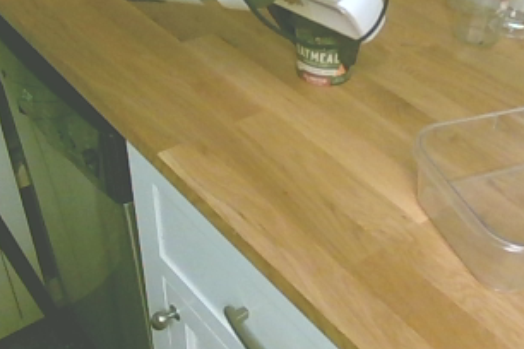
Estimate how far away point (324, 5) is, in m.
0.714
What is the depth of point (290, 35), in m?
0.849
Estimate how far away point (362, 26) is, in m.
0.697
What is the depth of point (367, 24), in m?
0.702
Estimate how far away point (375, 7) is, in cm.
70.3
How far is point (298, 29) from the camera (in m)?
0.860
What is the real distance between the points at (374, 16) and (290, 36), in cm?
17.9
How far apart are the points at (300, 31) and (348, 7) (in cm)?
20.1
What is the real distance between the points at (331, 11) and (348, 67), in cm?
12.2
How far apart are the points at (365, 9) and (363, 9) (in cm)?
0.3
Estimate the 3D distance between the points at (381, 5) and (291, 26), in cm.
17.1
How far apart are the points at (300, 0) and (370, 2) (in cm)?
8.9
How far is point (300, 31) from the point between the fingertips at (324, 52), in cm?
4.2
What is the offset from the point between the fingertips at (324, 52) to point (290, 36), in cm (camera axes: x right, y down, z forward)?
-4.3, -1.9, -0.5
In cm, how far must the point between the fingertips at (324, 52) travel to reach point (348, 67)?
5.1
